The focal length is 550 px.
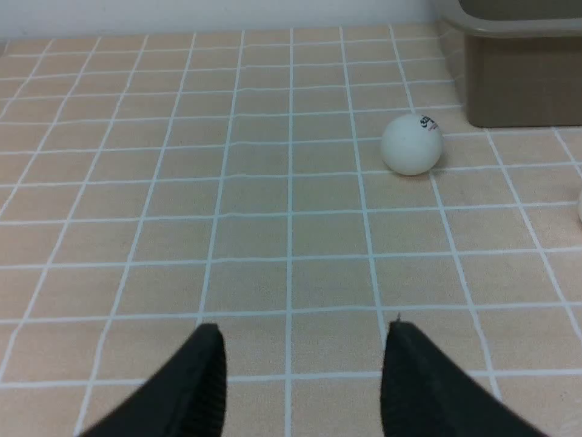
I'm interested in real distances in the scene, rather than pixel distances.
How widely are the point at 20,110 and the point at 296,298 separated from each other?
307 mm

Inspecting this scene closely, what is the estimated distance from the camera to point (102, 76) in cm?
49.5

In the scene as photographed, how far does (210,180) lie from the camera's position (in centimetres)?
38.4

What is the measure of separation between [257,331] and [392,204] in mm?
129

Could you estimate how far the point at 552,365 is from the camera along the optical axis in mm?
268

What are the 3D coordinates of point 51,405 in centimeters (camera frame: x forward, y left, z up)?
(26.4, 11.5, -9.0)

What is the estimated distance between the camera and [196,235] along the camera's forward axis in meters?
0.344

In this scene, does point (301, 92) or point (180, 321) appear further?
point (301, 92)

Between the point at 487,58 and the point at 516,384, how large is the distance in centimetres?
20.8

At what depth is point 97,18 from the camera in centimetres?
55.3

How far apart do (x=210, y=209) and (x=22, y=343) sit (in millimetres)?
135

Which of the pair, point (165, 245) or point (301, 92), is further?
point (301, 92)

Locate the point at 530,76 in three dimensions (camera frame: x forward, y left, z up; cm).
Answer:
(36.8, -16.0, 9.5)

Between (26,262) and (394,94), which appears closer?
(26,262)

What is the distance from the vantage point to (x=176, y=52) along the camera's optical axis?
1.720ft

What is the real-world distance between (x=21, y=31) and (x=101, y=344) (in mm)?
417

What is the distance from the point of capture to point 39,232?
352 mm

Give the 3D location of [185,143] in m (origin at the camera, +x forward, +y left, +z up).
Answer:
(0.416, 0.080, 0.057)

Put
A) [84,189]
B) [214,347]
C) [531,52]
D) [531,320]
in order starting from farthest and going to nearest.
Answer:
[84,189], [531,52], [531,320], [214,347]

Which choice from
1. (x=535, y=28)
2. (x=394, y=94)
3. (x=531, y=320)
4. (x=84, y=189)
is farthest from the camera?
(x=394, y=94)

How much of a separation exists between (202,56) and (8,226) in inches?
9.66

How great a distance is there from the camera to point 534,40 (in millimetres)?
343

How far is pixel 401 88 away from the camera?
461 millimetres
